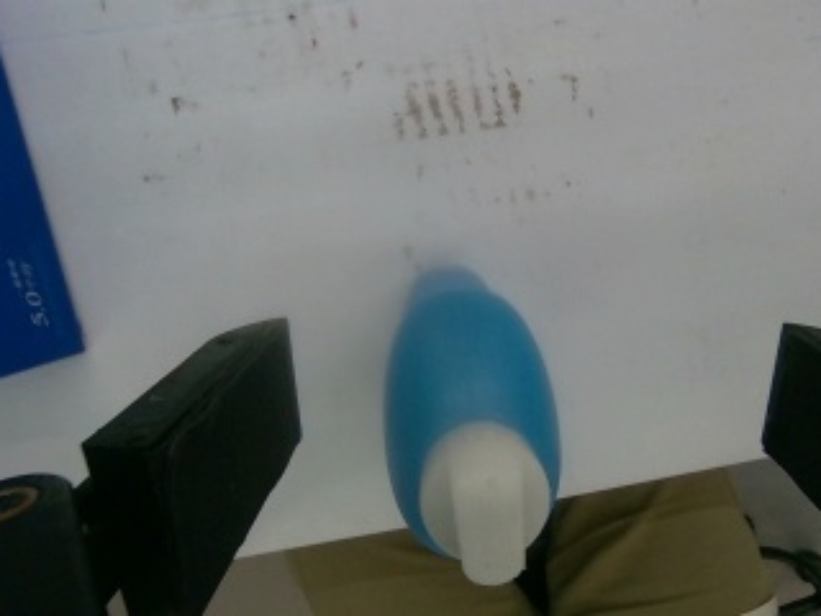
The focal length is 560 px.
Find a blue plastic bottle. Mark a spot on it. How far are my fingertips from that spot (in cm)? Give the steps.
Where the fingertips would meet: at (522, 345), depth ≈ 11.4 cm
Blue plastic bottle: at (468, 411), depth ≈ 15.3 cm
Forward = object depth − fingertip depth = 15.3 − 11.4 = 3.9 cm
Right of the fingertips ≈ -1.1 cm
Down from the fingertips ≈ 2.1 cm
Total distance = √(forward² + right² + down²) = √(3.9² + (-1.1)² + 2.1²) = 4.6 cm
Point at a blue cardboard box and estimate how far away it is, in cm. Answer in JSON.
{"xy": [3, 324], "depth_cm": 24.8}
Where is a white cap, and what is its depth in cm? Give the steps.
Pixel: (483, 478)
Opposite edges: (441, 545), (531, 454)
Size in the image = √((531 − 441)² + (545 − 454)²) = 128 px
Real size ≈ 3.2 cm
Depth = focal length × real size / size in the image = 560 × 3.2 / 128 = 14.0 cm
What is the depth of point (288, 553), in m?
0.462
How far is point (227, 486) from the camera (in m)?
0.076
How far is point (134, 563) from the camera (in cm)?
6.4
